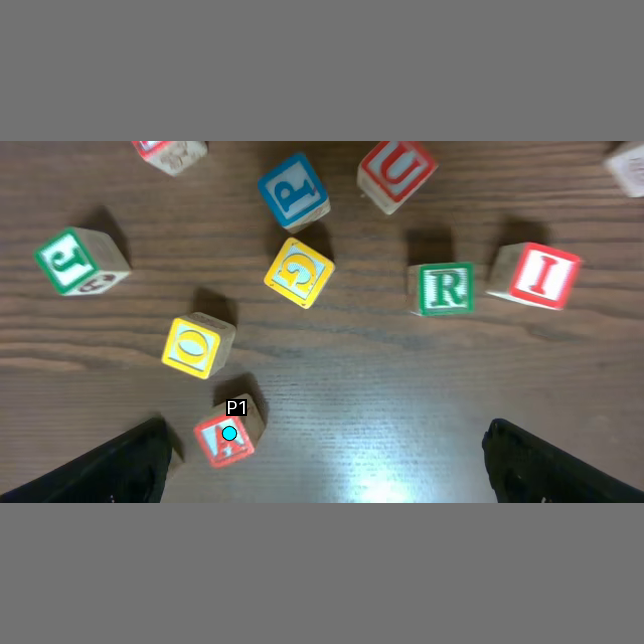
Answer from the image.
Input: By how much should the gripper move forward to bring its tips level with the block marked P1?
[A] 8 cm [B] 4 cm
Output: [A]
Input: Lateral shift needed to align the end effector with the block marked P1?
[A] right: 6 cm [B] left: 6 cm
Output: [B]
